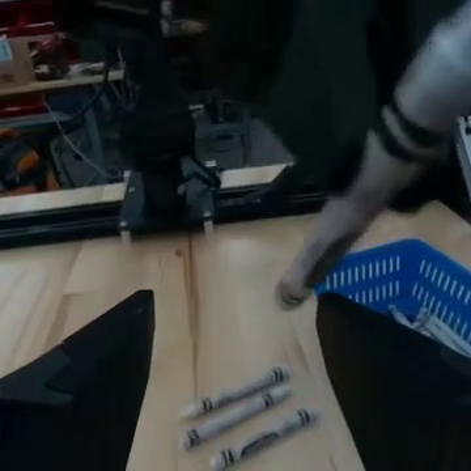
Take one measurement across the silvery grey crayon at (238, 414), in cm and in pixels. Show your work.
True size ≈ 8.7 cm
Endpoints: (183, 443), (289, 389)
Apparent size = √((289 - 183)² + (443 - 389)²) = 119 px
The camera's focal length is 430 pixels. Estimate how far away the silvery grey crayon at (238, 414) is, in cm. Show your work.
Depth = focal length · true size / apparent size = 430 · 8.7 / 119 = 31.4 cm
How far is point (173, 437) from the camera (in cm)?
29.7
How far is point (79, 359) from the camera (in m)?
0.07
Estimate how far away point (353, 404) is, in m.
0.09
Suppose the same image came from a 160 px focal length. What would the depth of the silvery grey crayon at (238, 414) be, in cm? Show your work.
Depth = focal length · true size / apparent size = 160 · 8.7 / 119 = 11.7 cm
